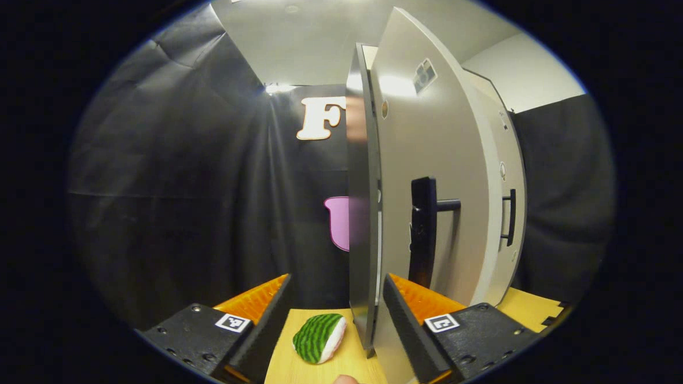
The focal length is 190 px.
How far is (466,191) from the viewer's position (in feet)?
0.391

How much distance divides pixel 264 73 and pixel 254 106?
0.346m

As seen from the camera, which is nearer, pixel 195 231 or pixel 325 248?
pixel 195 231

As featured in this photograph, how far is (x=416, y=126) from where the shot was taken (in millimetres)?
193

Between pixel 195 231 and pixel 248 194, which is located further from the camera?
pixel 248 194

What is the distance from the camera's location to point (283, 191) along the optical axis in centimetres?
92.4

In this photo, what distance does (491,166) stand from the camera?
94 mm

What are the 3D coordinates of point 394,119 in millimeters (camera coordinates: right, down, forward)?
(81, -127, 256)

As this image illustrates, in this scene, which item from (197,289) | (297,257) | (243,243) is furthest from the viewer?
(297,257)

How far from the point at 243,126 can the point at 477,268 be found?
0.899m

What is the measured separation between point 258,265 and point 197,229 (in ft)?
1.388

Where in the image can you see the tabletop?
(317, 376)

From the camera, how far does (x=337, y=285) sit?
894 mm

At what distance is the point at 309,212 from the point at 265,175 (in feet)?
1.046

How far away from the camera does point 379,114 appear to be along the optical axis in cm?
32.7

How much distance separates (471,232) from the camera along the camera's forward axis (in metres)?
0.110

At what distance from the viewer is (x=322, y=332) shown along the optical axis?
1.308 feet

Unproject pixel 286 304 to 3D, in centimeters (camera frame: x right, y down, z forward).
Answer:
(-3.9, 9.1, 10.4)
